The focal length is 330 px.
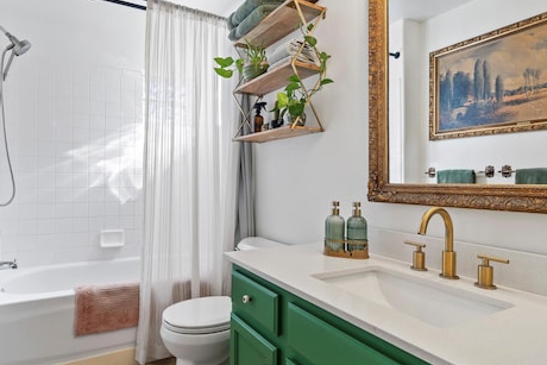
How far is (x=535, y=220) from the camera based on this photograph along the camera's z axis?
3.39 ft

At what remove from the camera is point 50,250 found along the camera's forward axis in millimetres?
2501

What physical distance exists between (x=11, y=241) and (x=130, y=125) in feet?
4.20

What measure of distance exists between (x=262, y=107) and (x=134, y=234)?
165cm

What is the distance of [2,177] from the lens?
2334 mm

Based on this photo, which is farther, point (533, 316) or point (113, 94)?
point (113, 94)

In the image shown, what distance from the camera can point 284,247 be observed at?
5.14 ft

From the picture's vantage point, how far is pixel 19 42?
210cm

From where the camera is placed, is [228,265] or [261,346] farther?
[228,265]

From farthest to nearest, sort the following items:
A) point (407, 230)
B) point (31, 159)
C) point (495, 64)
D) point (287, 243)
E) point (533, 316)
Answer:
point (31, 159) > point (287, 243) > point (407, 230) > point (495, 64) > point (533, 316)

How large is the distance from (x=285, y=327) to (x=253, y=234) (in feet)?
4.18

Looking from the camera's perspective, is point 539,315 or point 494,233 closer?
point 539,315

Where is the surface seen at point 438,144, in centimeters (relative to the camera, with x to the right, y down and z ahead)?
(60, -14, 126)

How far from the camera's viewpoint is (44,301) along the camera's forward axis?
1774mm

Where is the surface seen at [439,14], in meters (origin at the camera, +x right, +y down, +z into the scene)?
(0.60, -0.62, 1.27)

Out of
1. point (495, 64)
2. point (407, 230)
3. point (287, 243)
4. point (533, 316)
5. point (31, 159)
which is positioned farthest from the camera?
point (31, 159)

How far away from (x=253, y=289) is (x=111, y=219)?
200cm

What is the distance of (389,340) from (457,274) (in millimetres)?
565

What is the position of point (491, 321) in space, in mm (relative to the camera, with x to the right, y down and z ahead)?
(503, 323, 811)

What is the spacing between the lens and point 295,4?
65.7 inches

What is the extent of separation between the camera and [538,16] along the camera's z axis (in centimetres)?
101

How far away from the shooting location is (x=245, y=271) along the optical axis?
1.33 metres

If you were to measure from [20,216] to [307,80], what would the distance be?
234 centimetres
